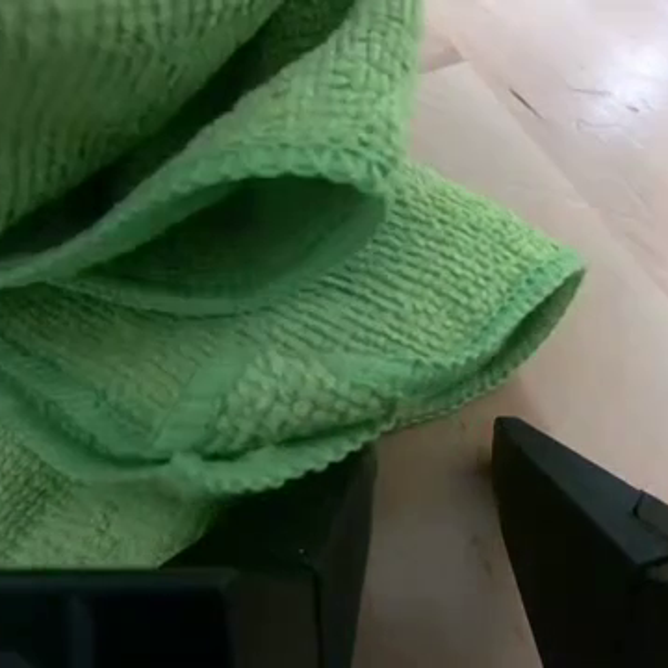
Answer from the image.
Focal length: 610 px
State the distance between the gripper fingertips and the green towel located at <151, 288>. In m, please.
roughly 0.058 metres
